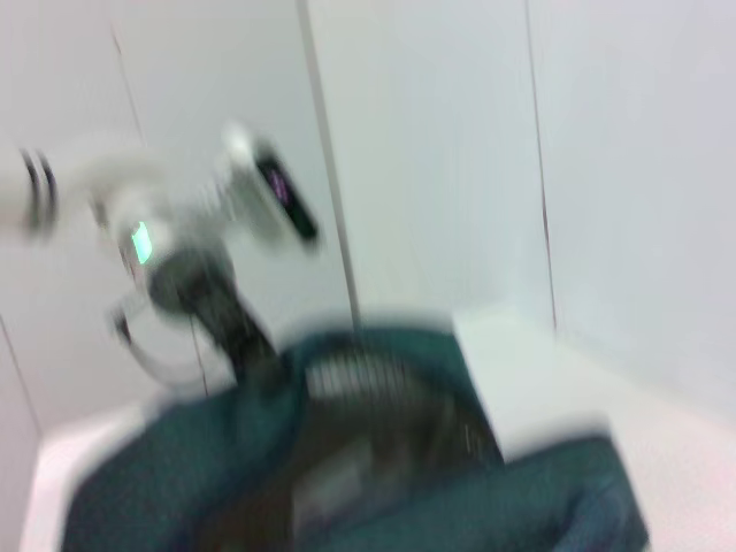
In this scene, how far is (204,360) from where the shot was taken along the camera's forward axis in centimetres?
162.3

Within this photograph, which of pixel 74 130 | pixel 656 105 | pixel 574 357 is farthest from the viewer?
pixel 74 130

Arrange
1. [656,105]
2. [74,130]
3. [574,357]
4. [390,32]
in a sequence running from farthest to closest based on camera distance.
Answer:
[74,130]
[390,32]
[574,357]
[656,105]

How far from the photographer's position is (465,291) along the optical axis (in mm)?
1036

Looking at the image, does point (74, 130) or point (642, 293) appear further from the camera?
point (74, 130)

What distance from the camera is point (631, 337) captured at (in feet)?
2.331

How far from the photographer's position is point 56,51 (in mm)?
1366

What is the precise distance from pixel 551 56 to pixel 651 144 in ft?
0.509

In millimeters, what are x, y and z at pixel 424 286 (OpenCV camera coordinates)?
(84, 13, 1174)

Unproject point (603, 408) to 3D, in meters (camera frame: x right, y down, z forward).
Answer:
(0.231, 0.131, 0.710)

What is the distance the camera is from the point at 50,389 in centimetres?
156.0

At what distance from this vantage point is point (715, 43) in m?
0.529

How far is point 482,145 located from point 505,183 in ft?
0.201

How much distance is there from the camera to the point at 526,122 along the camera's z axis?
0.777 m

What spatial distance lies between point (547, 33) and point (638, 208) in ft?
0.662

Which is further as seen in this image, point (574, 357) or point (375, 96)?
point (375, 96)

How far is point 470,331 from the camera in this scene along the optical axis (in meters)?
0.942

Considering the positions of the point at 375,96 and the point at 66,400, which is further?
the point at 66,400

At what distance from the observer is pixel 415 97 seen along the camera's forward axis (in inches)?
39.41

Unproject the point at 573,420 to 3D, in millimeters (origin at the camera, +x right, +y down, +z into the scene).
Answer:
(197, 141, 697)

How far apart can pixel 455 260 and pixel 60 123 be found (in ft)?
2.905

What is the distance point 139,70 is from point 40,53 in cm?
18.2

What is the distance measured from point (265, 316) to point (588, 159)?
1.064m
